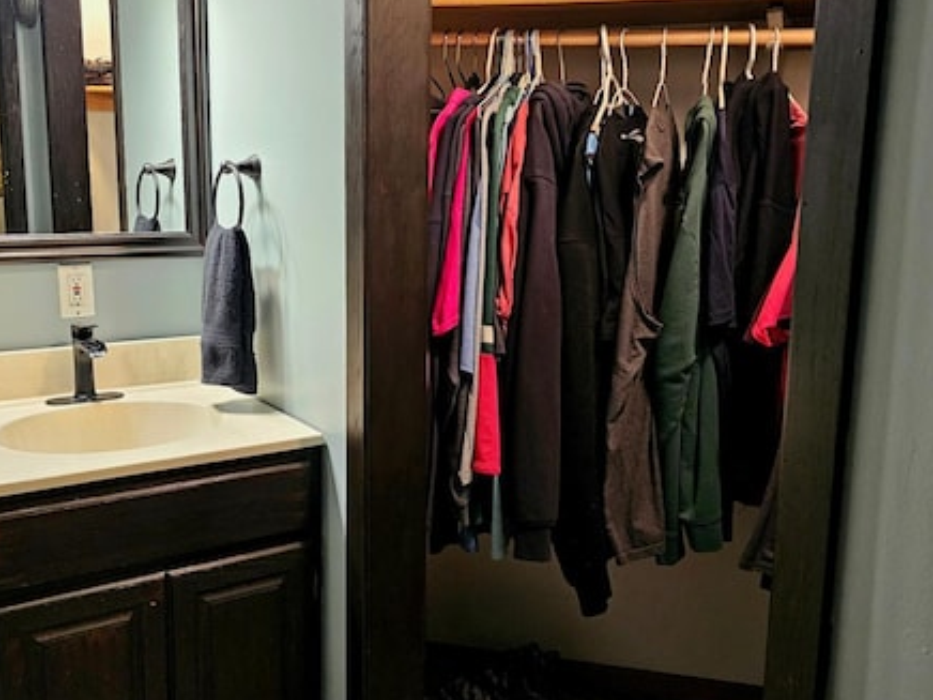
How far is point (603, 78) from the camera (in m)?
1.896
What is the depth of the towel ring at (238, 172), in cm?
203.3
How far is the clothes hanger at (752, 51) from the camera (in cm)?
191.1
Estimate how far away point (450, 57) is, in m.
2.129
